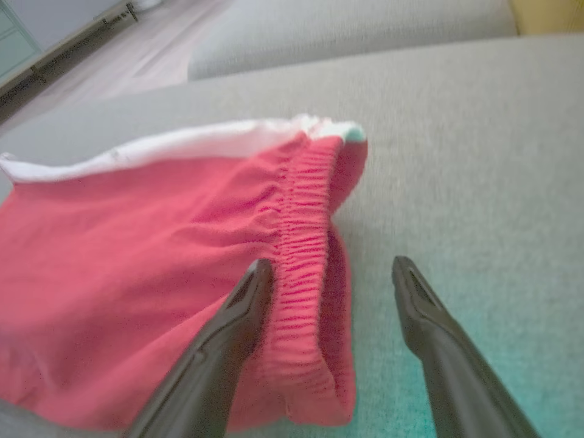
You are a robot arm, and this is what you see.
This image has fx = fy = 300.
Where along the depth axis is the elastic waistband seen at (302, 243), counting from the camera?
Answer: The elastic waistband seen at (302, 243) sits about 10.5 centimeters away.
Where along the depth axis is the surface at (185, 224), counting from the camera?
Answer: The surface at (185, 224) sits about 13.5 centimeters away.
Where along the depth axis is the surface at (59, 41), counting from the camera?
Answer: The surface at (59, 41) sits about 214.3 centimeters away.
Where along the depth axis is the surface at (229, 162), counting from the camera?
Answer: The surface at (229, 162) sits about 15.2 centimeters away.
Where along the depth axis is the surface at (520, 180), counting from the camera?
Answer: The surface at (520, 180) sits about 13.8 centimeters away.
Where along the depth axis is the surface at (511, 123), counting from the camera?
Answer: The surface at (511, 123) sits about 16.6 centimeters away.
